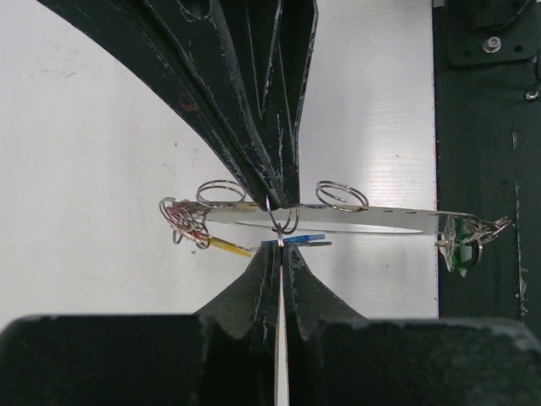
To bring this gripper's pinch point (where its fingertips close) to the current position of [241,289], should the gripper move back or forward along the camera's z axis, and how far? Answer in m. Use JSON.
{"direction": "back", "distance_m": 0.054}

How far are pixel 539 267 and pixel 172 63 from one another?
314 millimetres

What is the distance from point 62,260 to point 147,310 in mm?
130

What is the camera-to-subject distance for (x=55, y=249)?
1.443 feet

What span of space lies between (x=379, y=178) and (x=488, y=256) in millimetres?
111

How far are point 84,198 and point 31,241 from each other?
3.61 inches

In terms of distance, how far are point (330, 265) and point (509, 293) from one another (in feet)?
0.484

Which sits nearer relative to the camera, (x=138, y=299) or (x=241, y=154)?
(x=241, y=154)

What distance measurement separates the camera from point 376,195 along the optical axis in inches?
12.93

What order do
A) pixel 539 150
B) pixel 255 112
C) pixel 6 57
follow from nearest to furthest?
pixel 255 112 → pixel 539 150 → pixel 6 57

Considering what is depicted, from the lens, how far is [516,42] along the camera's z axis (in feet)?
0.982

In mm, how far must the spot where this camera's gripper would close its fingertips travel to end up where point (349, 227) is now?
194

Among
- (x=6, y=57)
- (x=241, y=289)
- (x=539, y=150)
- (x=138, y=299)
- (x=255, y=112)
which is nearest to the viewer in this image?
(x=241, y=289)

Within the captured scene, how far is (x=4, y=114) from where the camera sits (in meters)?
0.489

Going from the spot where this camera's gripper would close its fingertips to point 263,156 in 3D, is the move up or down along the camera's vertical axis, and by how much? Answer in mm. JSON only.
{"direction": "up", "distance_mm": 36}

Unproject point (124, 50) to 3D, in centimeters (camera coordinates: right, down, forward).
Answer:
(-4.2, -4.4, 10.7)

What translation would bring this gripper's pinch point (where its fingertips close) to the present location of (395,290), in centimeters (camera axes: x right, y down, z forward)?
(10.4, 5.7, 16.6)

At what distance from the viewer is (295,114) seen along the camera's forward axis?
0.462 feet

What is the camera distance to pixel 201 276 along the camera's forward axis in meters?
0.376

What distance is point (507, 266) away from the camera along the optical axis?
0.948ft

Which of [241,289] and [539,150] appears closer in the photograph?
[241,289]

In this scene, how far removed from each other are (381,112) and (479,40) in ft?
0.334

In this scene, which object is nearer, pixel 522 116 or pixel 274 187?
pixel 274 187

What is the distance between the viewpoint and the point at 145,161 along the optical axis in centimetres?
41.1

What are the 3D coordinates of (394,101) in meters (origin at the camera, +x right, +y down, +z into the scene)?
(0.114, -0.093, 0.332)

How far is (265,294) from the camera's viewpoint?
0.091 meters

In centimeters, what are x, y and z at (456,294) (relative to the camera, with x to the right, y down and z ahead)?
(15.6, 7.7, 29.9)
